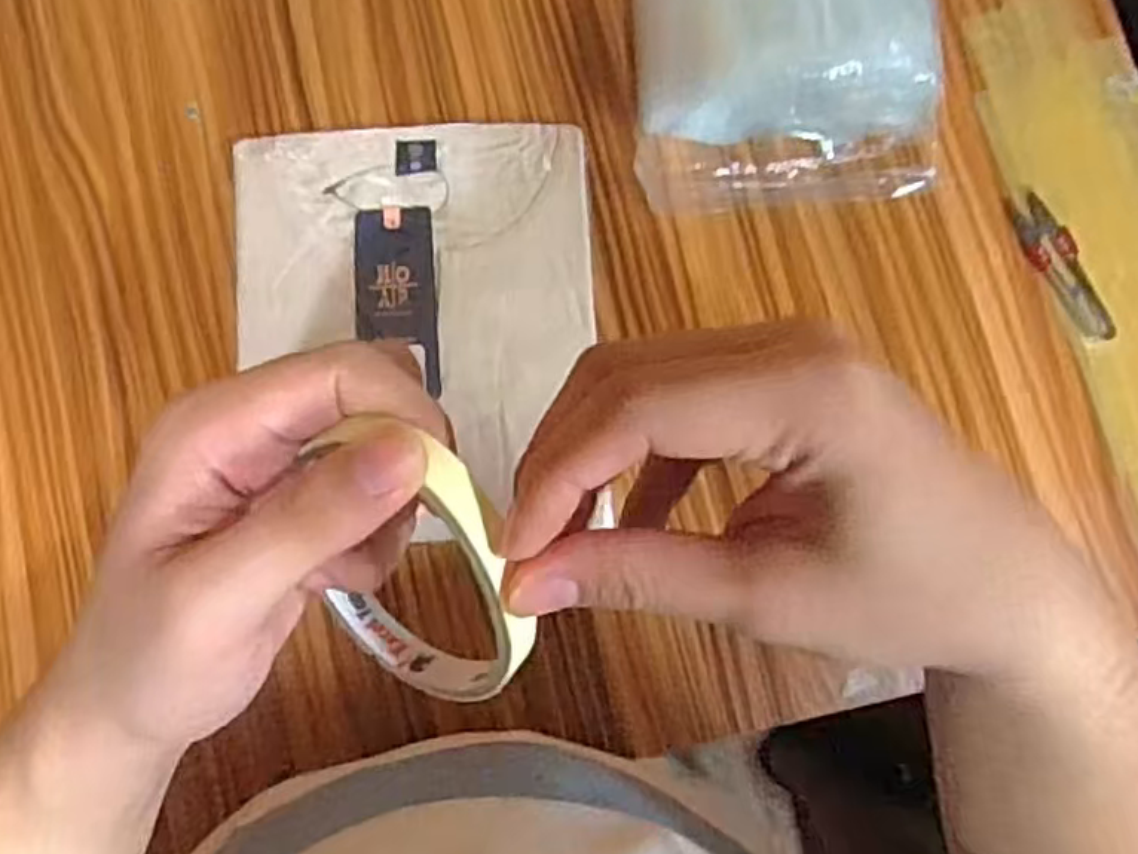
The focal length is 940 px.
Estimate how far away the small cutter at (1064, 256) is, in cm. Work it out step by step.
Edges: (1013, 196), (1113, 338)
Real size across the line of sight ≈ 10.8 cm
Size in the image = √((1113 - 1013)² + (338 - 196)²) = 174 px
Distance = focal length · real size / size in the image = 940 · 10.8 / 174 = 58.3 cm
